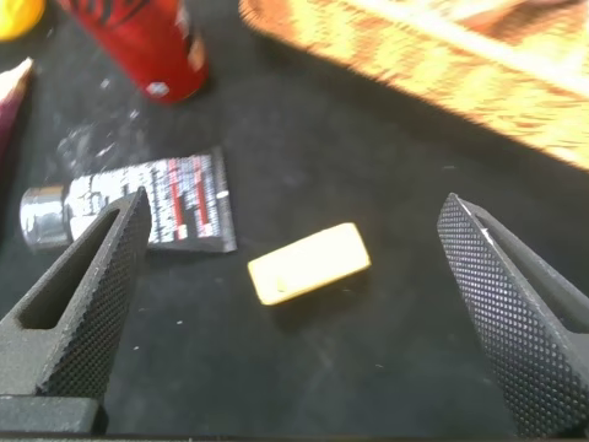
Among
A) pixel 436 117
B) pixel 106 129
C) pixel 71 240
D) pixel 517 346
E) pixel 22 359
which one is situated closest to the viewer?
pixel 22 359

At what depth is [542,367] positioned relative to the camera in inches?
3.27

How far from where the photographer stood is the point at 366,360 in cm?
24.5

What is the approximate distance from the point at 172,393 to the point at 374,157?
0.204 m

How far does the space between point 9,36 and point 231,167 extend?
0.218m

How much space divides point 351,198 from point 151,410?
0.623ft

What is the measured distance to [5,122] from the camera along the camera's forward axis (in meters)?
0.286

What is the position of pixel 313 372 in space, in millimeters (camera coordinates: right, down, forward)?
(11, 94, 246)

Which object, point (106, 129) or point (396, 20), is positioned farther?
point (106, 129)

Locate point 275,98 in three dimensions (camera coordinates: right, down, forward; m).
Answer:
(-0.014, -0.088, 0.288)

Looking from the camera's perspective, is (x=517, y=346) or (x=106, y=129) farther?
(x=106, y=129)

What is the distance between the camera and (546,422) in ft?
0.267

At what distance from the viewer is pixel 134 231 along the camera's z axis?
0.355 feet

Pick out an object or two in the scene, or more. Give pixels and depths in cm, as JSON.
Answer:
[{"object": "carton", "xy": [308, 260], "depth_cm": 22.7}]

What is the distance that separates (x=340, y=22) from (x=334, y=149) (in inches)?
3.08

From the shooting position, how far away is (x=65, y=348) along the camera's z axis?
7.0cm

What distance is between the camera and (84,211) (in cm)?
23.8

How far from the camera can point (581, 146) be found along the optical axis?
24.3 centimetres
